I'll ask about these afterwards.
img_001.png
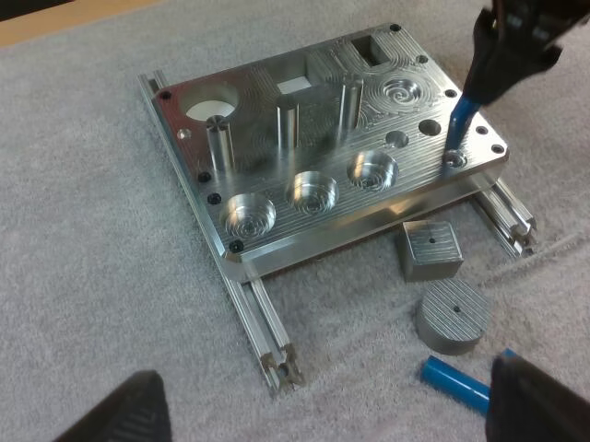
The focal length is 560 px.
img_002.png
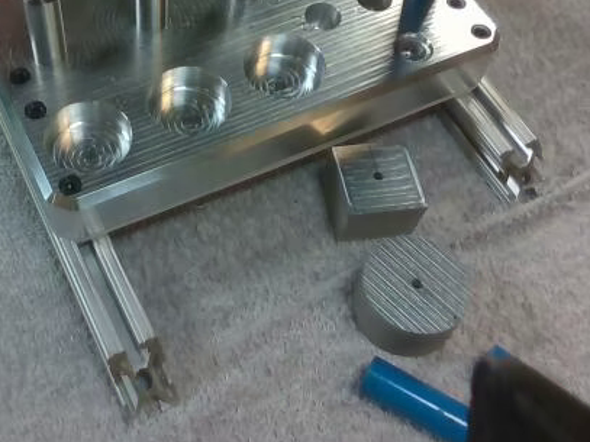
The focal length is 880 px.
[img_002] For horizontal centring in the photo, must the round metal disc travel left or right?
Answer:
Left.
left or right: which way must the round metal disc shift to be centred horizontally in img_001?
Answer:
Left.
